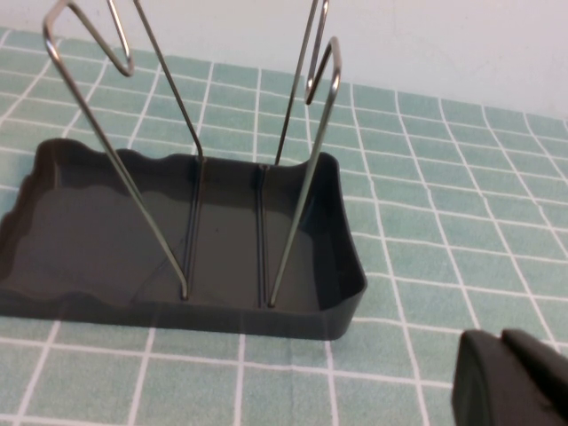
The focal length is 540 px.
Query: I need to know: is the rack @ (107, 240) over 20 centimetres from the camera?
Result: yes
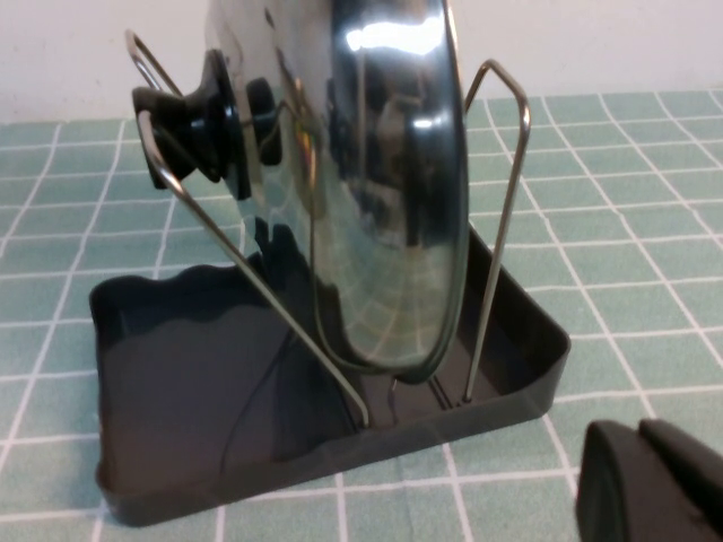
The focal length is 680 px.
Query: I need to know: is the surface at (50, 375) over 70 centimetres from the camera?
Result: no
